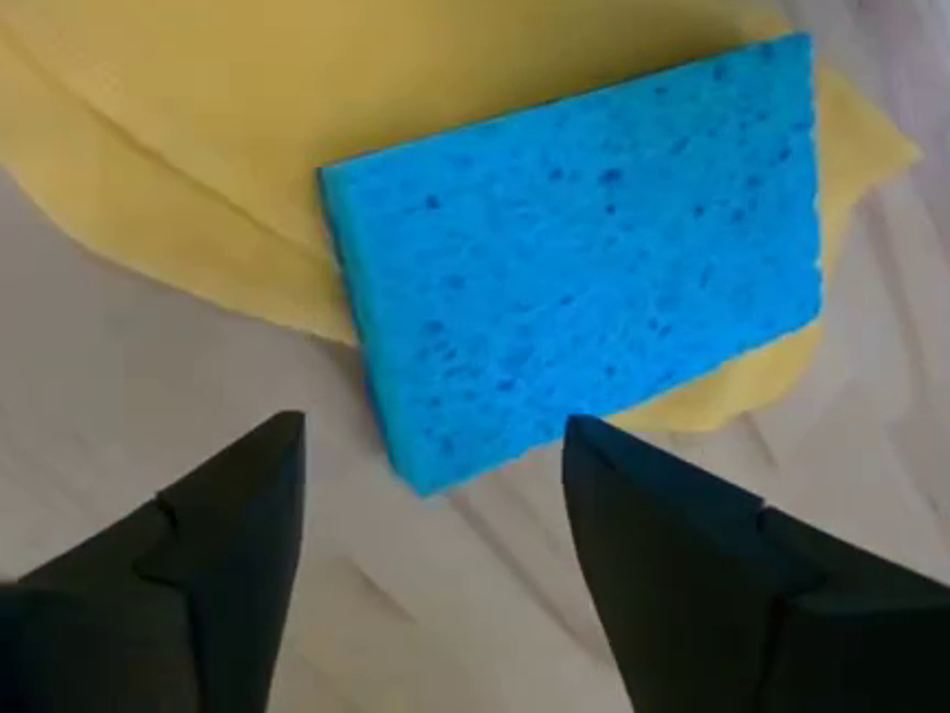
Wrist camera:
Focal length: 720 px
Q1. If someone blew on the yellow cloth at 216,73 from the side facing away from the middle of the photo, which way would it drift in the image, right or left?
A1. Right

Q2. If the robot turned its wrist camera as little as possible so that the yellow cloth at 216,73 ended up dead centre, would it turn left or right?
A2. Left

